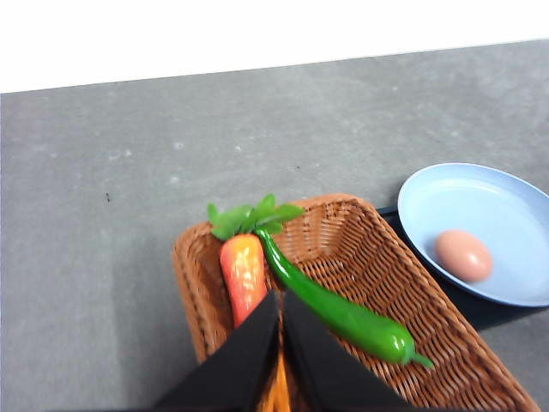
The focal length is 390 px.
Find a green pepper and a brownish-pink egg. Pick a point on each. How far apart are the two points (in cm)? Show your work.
Green pepper: pixel (382, 336), depth ≈ 30.8 cm
Brownish-pink egg: pixel (461, 253), depth ≈ 39.6 cm
Difference across the image ≈ 11.6 cm
Depth difference = 39.6 - 30.8 = 8.8 cm
Distance = √(difference across the image² + depth difference²) = √(11.6² + 8.8²) = 14.6 cm
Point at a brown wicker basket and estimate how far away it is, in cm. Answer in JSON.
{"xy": [341, 244], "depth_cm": 40.5}
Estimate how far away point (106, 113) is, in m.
0.591
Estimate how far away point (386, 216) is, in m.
0.465
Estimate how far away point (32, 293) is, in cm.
36.5
